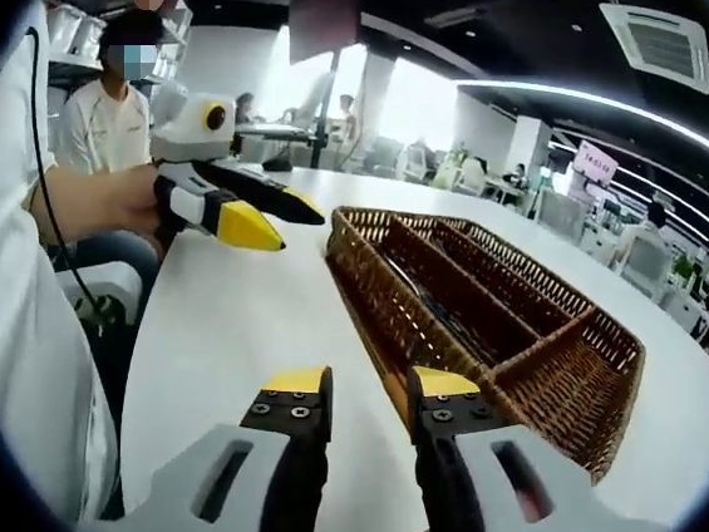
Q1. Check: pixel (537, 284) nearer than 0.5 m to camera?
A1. yes

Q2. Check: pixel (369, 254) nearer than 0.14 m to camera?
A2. no

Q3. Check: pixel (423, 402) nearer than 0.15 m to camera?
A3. yes

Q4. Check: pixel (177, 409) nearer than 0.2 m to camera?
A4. yes

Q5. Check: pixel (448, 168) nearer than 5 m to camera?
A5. yes

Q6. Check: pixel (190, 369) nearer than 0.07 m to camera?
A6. no

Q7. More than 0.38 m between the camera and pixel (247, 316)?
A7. no

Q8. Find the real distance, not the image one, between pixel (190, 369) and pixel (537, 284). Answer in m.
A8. approximately 0.389 m

